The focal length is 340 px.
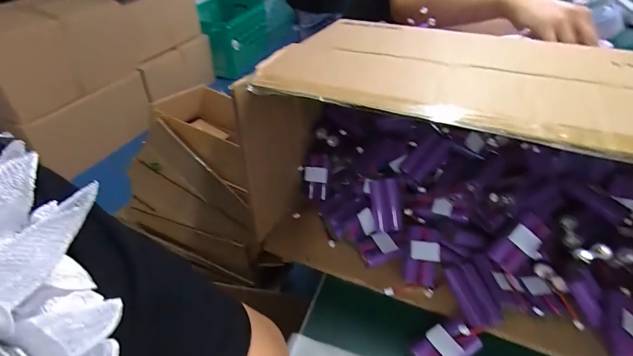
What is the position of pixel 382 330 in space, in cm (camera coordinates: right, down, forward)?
(6.9, 15.8, 35.0)

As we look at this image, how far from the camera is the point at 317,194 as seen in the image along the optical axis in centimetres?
47.9

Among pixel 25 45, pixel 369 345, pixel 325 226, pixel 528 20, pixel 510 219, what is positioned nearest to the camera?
pixel 369 345

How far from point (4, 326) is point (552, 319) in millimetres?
426

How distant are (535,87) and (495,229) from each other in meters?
0.175

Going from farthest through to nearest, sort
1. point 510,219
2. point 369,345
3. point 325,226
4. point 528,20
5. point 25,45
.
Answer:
point 25,45
point 528,20
point 325,226
point 510,219
point 369,345

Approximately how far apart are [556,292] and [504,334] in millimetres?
73

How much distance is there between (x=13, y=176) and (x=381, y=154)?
15.42 inches

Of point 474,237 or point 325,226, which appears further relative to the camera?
point 325,226

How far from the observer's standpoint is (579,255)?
1.175 ft

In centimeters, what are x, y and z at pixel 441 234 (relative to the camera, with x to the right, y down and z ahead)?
(14.8, 6.7, 39.6)

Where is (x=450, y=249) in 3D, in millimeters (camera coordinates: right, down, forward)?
(155, 83, 388)

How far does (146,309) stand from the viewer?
22.0 centimetres

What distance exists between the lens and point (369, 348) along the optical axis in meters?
0.339

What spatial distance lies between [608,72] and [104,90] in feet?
5.199

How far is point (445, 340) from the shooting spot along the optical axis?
1.055 ft

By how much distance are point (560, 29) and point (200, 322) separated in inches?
23.78

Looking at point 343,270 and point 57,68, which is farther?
point 57,68

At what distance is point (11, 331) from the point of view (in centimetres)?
13.3

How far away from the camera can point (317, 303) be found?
14.63 inches

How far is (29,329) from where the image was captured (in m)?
0.136

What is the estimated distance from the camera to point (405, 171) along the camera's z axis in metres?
0.441
